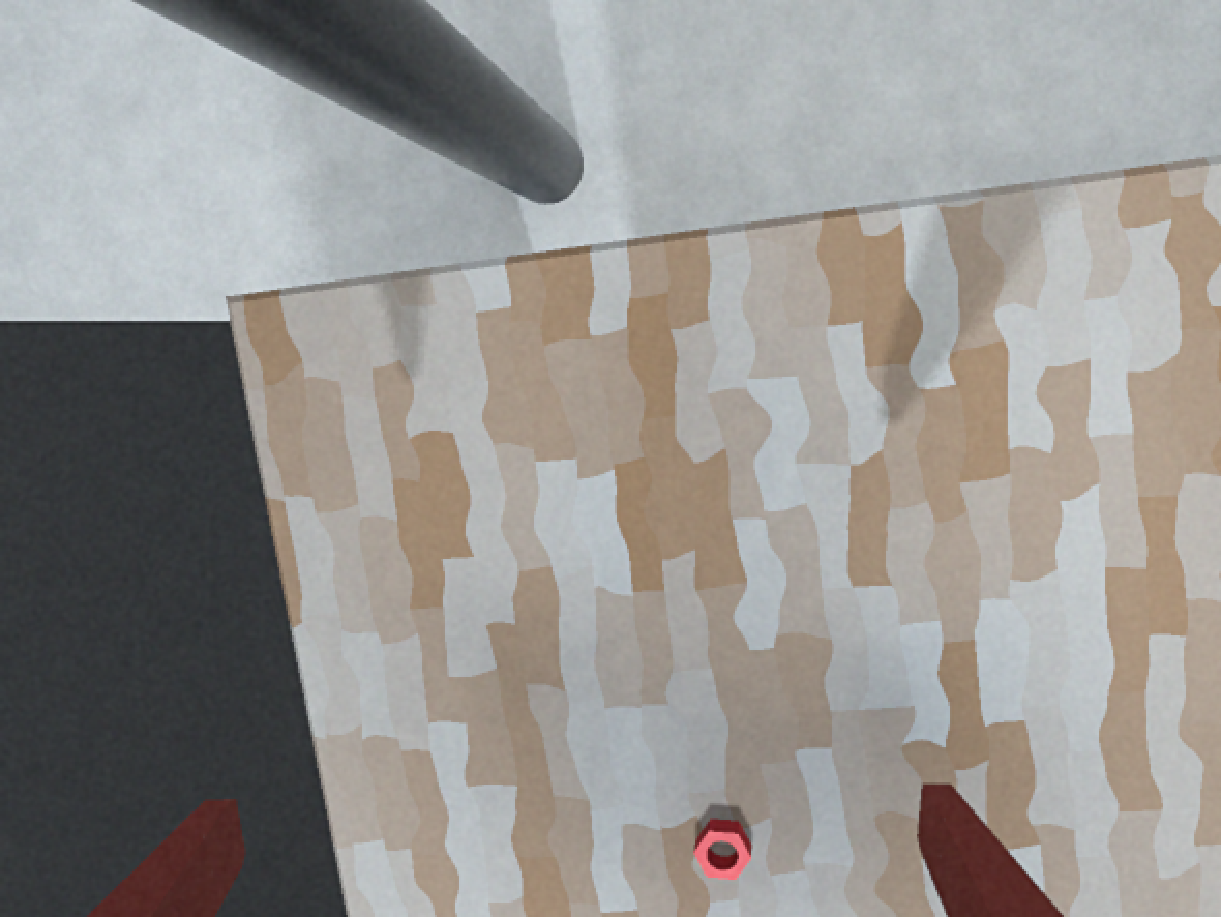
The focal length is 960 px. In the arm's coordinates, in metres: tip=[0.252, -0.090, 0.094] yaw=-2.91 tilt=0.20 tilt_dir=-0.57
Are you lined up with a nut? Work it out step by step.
Nut: at (719, 862)
Going straight down, the gripper lands at: (656, 627)
Offset right in the picture ≈ 0.016 m
Offset up in the picture ≈ -0.061 m
Picture right, in the arm's axes = (cos(yaw), sin(yaw)) = (cos(-2.91), sin(-2.91)) = (-0.973, -0.230)
Picture up, in the arm's axes = (-sin(yaw), cos(yaw)) = (0.230, -0.973)
Move = offset right × picture right + offset up × picture up = 0.016 × (-0.973, -0.230) + (-0.061) × (0.230, -0.973) = (-0.030, 0.056) m
Target = tip + move = (0.252, -0.090) + (-0.030, 0.056) = (0.222, -0.034) m
Length of the move = √((-0.030)² + 0.056²) = 0.064 m
Lined up (within 0.02 m)? 0.064 ≥ 0.02, so no
